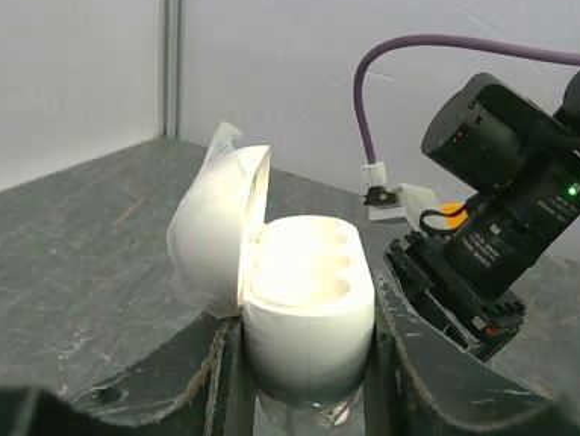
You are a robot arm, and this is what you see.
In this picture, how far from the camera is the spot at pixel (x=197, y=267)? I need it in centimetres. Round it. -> 10
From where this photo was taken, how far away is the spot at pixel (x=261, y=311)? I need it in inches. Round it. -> 4
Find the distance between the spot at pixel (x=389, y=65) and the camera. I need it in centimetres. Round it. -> 82
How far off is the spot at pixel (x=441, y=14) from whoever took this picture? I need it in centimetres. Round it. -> 76
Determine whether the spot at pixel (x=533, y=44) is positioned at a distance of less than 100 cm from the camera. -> yes
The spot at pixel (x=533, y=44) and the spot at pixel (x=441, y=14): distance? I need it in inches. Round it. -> 5
